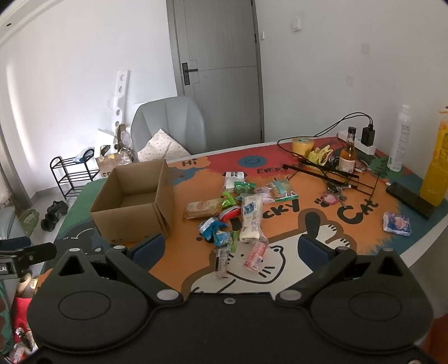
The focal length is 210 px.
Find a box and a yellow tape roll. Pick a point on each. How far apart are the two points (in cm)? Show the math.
Box: at (133, 207), depth ≈ 36.7 cm
Yellow tape roll: at (302, 146), depth ≈ 67.2 cm
Gap in the image plane ≈ 46.4 cm
Depth gap = 67.2 − 36.7 = 30.5 cm
Total distance = √(gap in the image plane² + depth gap²) = √(46.4² + 30.5²) = 55.5 cm
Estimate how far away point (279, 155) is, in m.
0.721
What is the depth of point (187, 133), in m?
1.268
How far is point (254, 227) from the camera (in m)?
0.392
